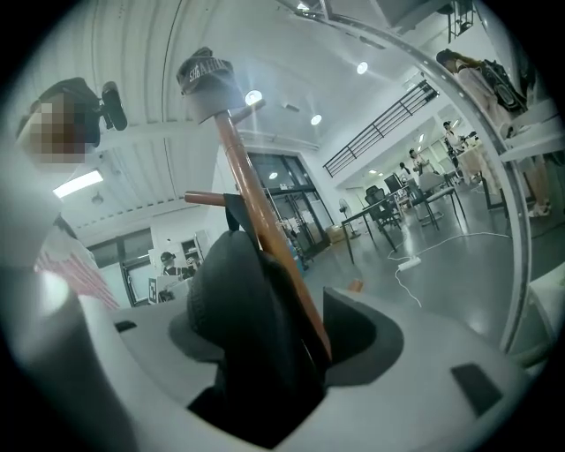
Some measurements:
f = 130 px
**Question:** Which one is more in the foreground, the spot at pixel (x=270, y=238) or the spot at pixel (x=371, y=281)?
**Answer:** The nearer one is the spot at pixel (x=270, y=238).

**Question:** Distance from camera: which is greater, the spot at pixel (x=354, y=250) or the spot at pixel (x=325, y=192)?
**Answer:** The spot at pixel (x=325, y=192) is the farther one.

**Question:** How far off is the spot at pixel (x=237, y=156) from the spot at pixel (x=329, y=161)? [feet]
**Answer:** I get 21.7 ft.

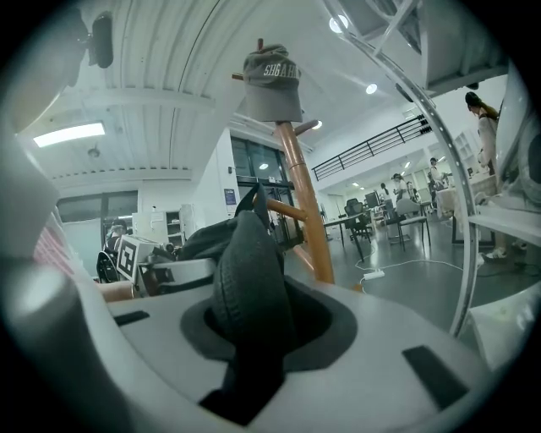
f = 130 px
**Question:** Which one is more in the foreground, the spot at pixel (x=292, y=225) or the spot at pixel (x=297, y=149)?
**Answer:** The nearer one is the spot at pixel (x=297, y=149).

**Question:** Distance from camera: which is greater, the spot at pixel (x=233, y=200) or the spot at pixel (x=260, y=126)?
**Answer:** The spot at pixel (x=260, y=126) is the farther one.

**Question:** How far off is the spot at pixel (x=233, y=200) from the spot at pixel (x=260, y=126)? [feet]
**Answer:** I get 10.6 ft.

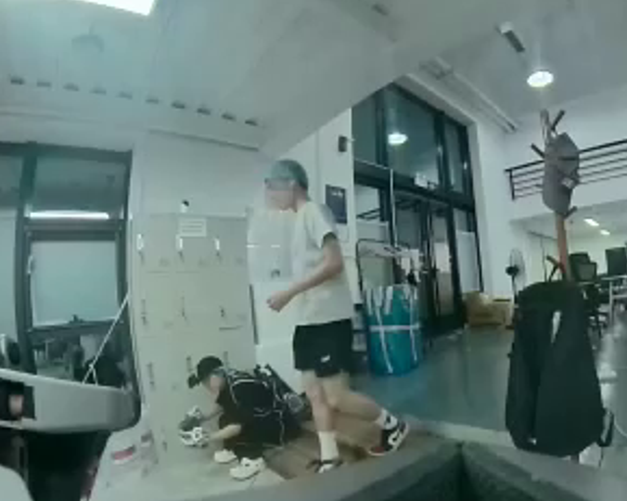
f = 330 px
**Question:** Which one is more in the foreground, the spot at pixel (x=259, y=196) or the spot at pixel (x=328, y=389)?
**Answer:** The nearer one is the spot at pixel (x=328, y=389).

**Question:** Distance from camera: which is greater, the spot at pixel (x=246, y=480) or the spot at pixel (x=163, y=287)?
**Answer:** The spot at pixel (x=163, y=287) is the farther one.

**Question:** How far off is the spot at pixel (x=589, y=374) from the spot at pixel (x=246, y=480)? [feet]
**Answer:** I get 6.6 ft.

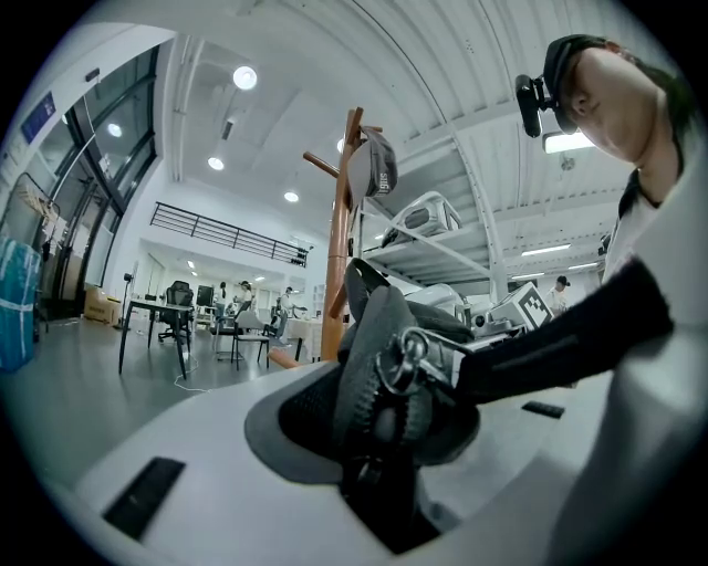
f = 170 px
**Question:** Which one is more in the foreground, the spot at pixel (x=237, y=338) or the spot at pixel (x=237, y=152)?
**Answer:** The nearer one is the spot at pixel (x=237, y=338).

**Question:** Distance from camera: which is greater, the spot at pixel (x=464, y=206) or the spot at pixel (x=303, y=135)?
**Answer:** The spot at pixel (x=303, y=135) is the farther one.

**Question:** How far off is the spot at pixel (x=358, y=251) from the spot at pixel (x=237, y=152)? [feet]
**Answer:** I get 18.1 ft.

